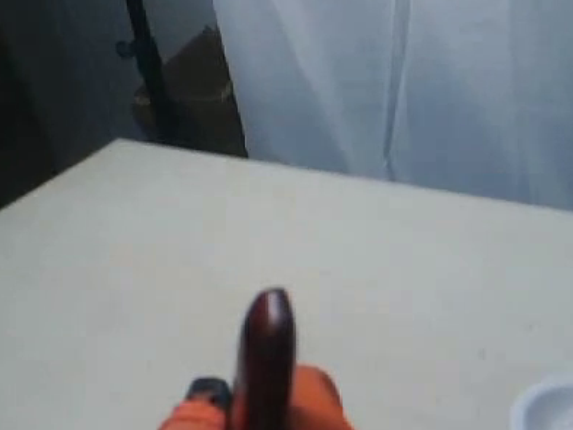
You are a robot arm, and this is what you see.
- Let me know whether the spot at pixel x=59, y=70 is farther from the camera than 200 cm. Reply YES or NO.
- NO
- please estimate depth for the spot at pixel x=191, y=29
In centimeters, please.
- Around 111.9 cm.
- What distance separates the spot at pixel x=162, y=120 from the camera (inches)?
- 34.7 in or so.
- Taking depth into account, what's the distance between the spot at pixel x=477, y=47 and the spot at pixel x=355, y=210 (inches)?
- Around 7.2 in.
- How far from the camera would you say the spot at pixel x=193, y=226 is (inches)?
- It's about 23.6 in away.
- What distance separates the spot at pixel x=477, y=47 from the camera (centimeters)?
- I'd say 62.4 cm.
